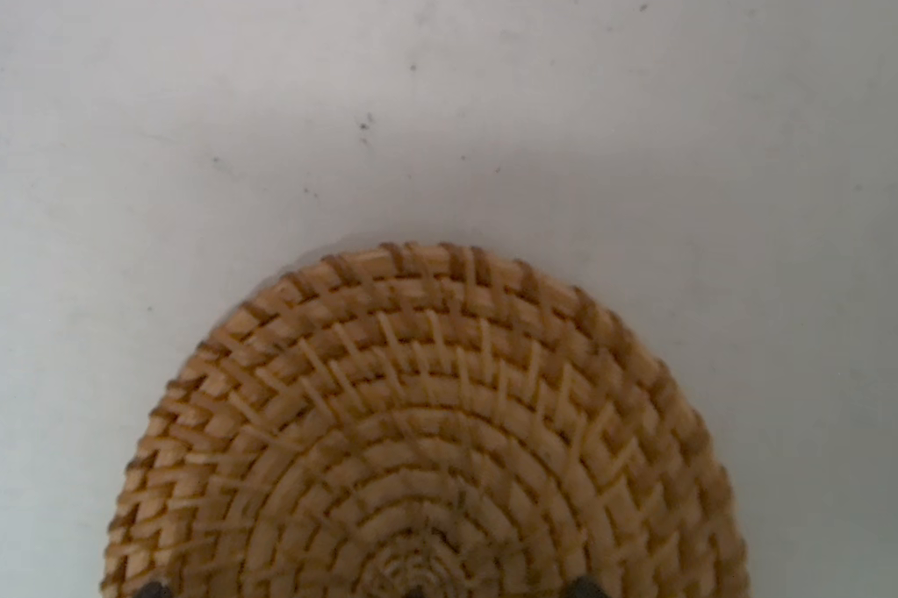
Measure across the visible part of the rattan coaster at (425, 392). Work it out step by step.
True span: about 10.2 cm
Edges: (110, 525), (737, 525)
Apparent span = 737 - 110 = 627 px
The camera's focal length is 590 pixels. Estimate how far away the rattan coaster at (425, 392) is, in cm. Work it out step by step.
Distance = focal length * true span / apparent span = 590 * 10.2 / 627 = 9.6 cm
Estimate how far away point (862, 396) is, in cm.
10.0
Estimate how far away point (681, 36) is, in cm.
10.3
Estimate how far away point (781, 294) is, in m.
0.101
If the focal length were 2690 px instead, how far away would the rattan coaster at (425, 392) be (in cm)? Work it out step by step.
Distance = focal length * true span / apparent span = 2690 * 10.2 / 627 = 43.8 cm
